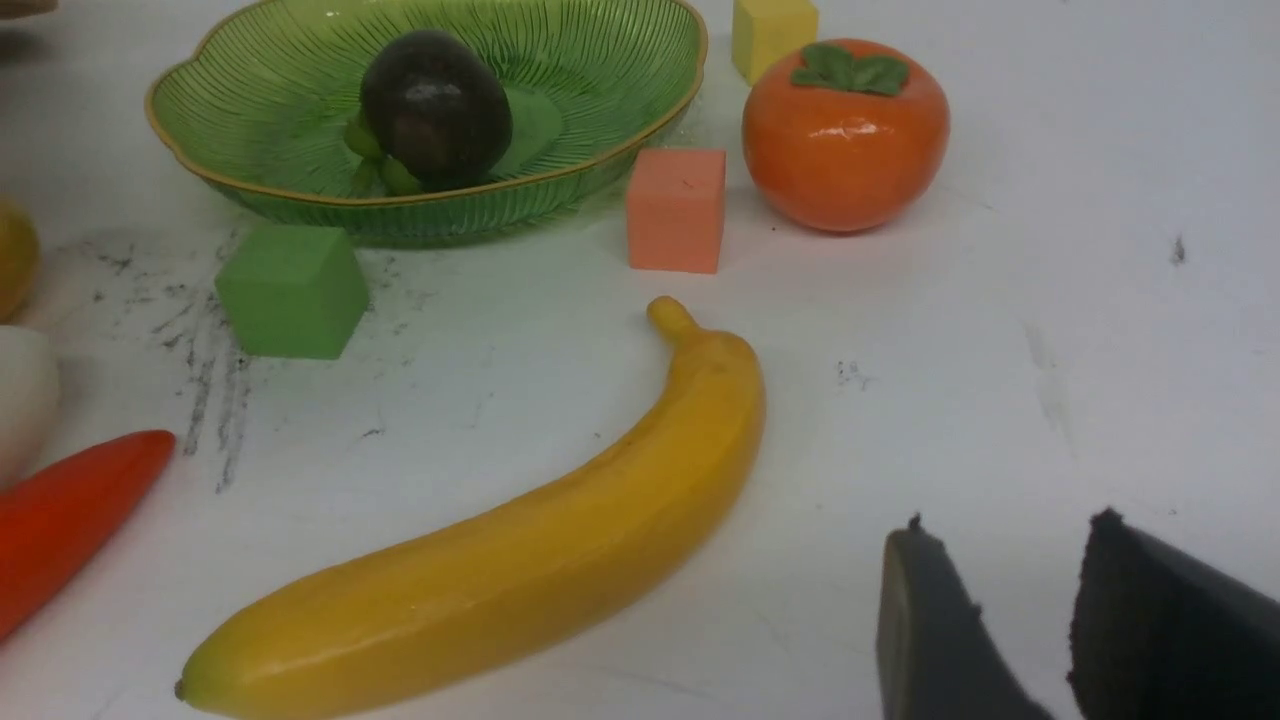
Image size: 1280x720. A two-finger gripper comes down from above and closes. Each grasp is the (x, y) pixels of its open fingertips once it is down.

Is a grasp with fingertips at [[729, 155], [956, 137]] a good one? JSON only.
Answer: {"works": true}

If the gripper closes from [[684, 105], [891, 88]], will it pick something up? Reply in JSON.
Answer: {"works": false, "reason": "slips"}

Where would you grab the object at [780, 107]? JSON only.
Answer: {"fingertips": [[729, 149], [954, 136]]}

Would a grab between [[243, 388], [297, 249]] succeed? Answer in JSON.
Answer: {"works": false, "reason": "blocked"}

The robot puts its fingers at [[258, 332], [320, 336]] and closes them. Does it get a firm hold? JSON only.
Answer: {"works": false, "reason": "too_narrow"}

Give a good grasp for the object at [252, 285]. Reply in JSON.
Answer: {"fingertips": [[224, 318], [380, 306]]}

